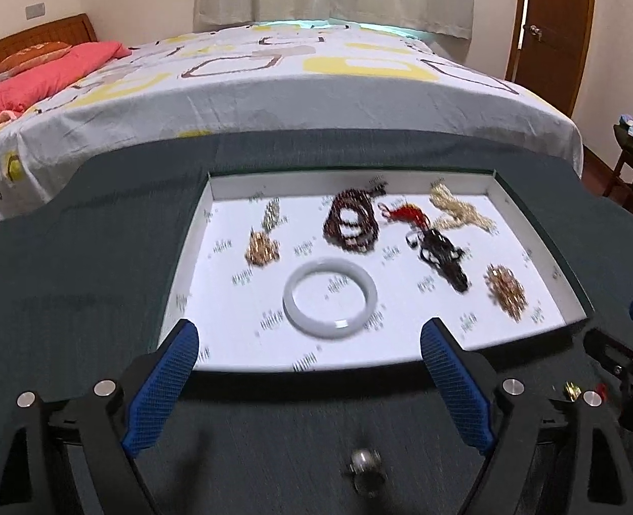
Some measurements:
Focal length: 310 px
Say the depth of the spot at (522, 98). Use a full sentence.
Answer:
The spot at (522, 98) lies at roughly 49.2 cm from the camera.
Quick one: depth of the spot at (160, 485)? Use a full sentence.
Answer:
The spot at (160, 485) lies at roughly 13.2 cm from the camera.
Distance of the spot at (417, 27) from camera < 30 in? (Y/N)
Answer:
N
